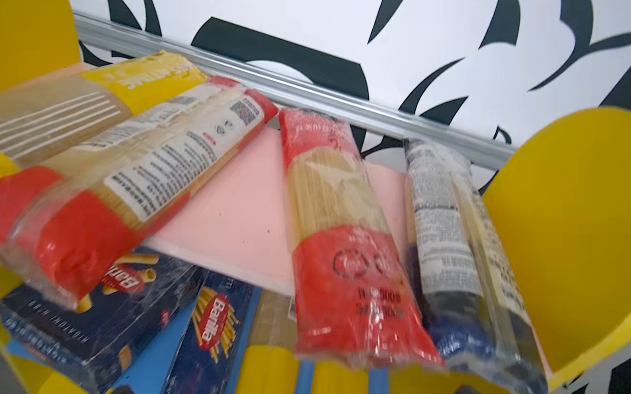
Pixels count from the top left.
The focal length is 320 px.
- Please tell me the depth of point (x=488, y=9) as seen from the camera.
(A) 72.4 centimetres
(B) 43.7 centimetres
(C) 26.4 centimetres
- B
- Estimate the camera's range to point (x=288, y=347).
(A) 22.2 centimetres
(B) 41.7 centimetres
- B
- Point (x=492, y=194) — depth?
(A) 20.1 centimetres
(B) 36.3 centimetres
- B
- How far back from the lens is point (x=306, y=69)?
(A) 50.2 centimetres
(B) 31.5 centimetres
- A
